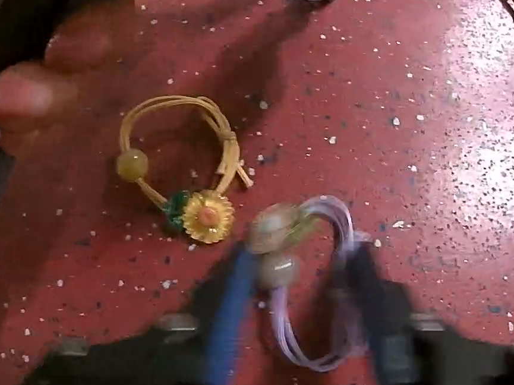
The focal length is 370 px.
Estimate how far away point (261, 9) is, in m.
0.181
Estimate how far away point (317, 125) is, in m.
0.152
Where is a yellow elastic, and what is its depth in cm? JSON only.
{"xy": [205, 213], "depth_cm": 12.7}
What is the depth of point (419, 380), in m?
0.061
